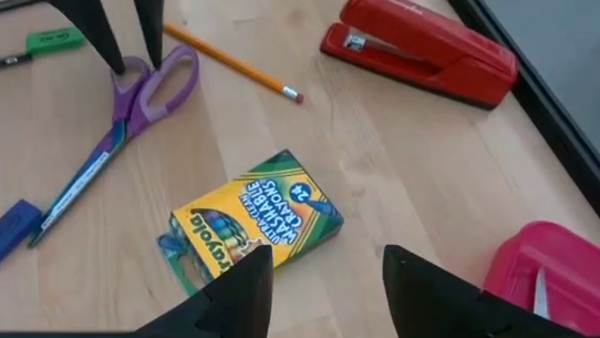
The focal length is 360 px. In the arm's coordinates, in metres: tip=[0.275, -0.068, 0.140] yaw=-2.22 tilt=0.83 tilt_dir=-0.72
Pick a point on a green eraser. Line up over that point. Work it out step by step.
Green eraser: pixel (49, 41)
Spot straight below the gripper: (291, 324)
Gap right in the picture ~ -0.226 m
Gap up in the picture ~ 0.238 m
Picture right, in the arm's axes = (cos(yaw), sin(yaw)) = (cos(-2.22), sin(-2.22)) = (-0.605, -0.797)
Picture up, in the arm's axes = (-sin(yaw), cos(yaw)) = (0.797, -0.605)
Move = gap right * picture right + gap up * picture up = -0.226 * (-0.605, -0.797) + 0.238 * (0.797, -0.605) = (0.326, 0.036) m
Goal = tip + move = (0.275, -0.068) + (0.326, 0.036) = (0.601, -0.032) m
Distance to move = sqrt(0.326**2 + 0.036**2) = 0.328 m
Lined up before moving (within 0.02 m)? 0.328 >= 0.02, so no
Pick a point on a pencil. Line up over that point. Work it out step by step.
Pencil: pixel (176, 32)
Spot straight below the gripper: (291, 324)
Gap right in the picture ~ -0.116 m
Gap up in the picture ~ 0.266 m
Picture right, in the arm's axes = (cos(yaw), sin(yaw)) = (cos(-2.22), sin(-2.22)) = (-0.605, -0.797)
Picture up, in the arm's axes = (-sin(yaw), cos(yaw)) = (0.797, -0.605)
Move = gap right * picture right + gap up * picture up = -0.116 * (-0.605, -0.797) + 0.266 * (0.797, -0.605) = (0.282, -0.068) m
Goal = tip + move = (0.275, -0.068) + (0.282, -0.068) = (0.557, -0.136) m
Distance to move = sqrt(0.282**2 + (-0.068)**2) = 0.290 m
Lined up before moving (within 0.02 m)? 0.290 >= 0.02, so no
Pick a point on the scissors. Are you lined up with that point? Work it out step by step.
Scissors: pixel (137, 115)
Spot straight below the gripper: (291, 324)
Gap right in the picture ~ -0.133 m
Gap up in the picture ~ 0.164 m
Picture right, in the arm's axes = (cos(yaw), sin(yaw)) = (cos(-2.22), sin(-2.22)) = (-0.605, -0.797)
Picture up, in the arm's axes = (-sin(yaw), cos(yaw)) = (0.797, -0.605)
Move = gap right * picture right + gap up * picture up = -0.133 * (-0.605, -0.797) + 0.164 * (0.797, -0.605) = (0.211, 0.007) m
Goal = tip + move = (0.275, -0.068) + (0.211, 0.007) = (0.486, -0.061) m
Distance to move = sqrt(0.211**2 + 0.007**2) = 0.211 m
Lined up (within 0.02 m)? 0.211 >= 0.02, so no
